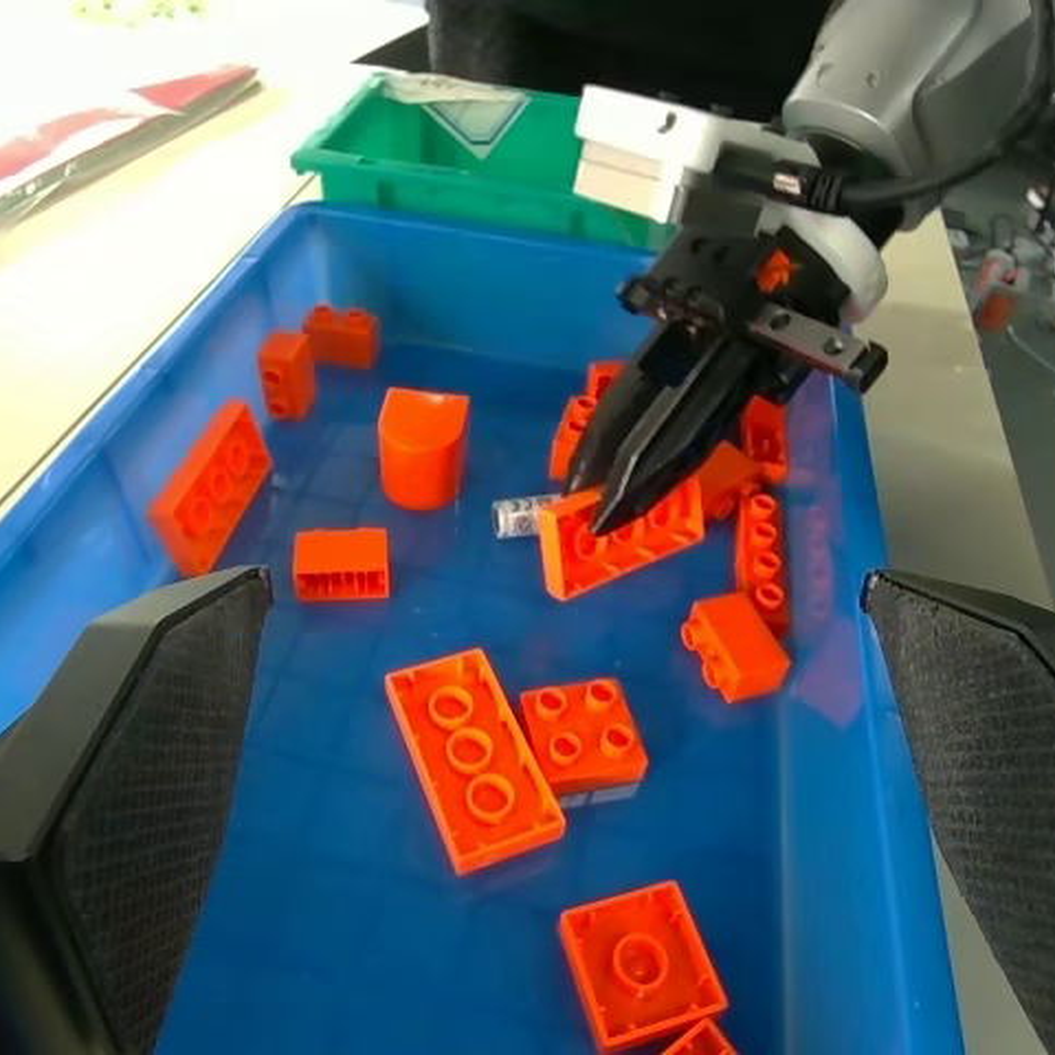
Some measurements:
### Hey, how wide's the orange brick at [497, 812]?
roughly 2.9 cm

